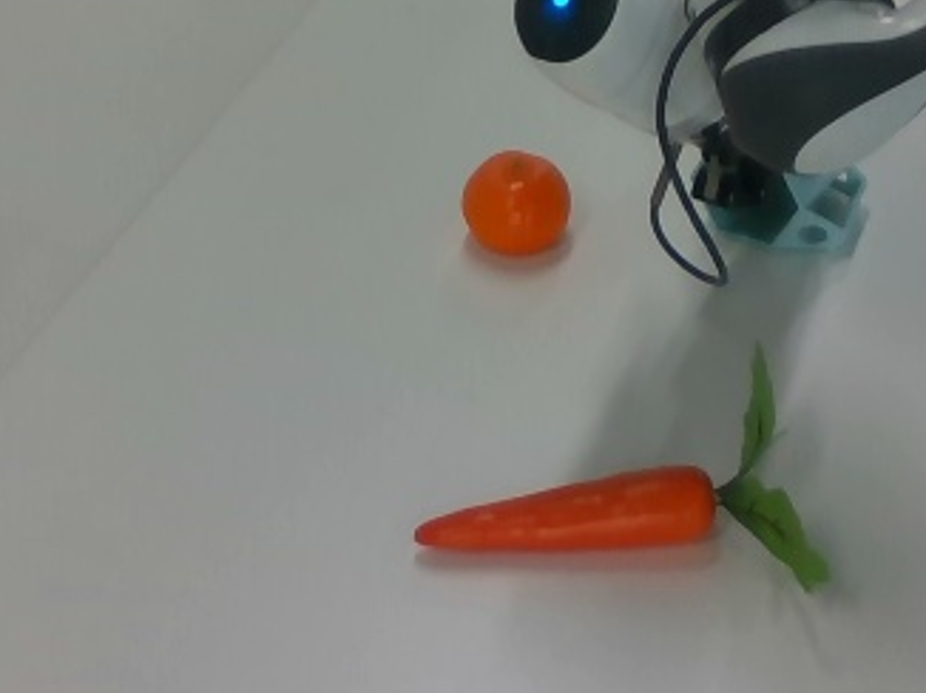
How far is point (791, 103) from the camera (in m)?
0.865
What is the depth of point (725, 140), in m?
1.069
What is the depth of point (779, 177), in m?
1.195
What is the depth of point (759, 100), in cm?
87.9
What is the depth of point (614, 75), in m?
0.923
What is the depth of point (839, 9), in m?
0.868
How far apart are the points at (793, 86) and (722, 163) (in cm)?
25.1
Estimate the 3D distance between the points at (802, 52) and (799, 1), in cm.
2.8
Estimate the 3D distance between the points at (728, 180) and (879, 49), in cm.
28.3
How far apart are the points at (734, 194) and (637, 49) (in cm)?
24.7
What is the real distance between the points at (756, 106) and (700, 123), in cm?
13.4
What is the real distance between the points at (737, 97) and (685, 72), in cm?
6.6
